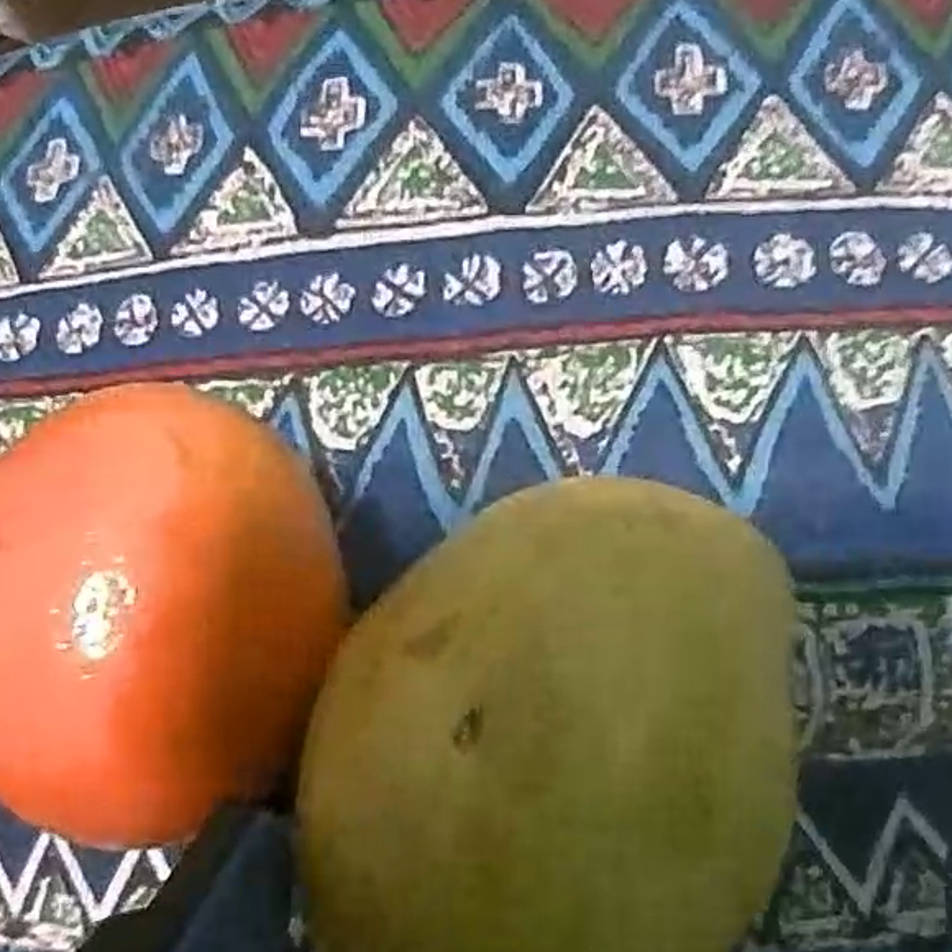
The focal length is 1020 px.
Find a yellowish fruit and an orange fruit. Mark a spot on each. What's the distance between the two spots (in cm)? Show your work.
Yellowish fruit: at (549, 772), depth ~ 9.9 cm
Orange fruit: at (138, 595), depth ~ 11.4 cm
Difference across the image ~ 5.4 cm
Depth difference = 11.4 - 9.9 = 1.5 cm
Distance = sqrt(difference across the image**2 + depth difference**2) = sqrt(5.4**2 + 1.5**2) = 5.6 cm
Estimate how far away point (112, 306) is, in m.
0.187
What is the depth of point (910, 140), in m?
0.187
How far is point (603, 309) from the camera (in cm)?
18.3
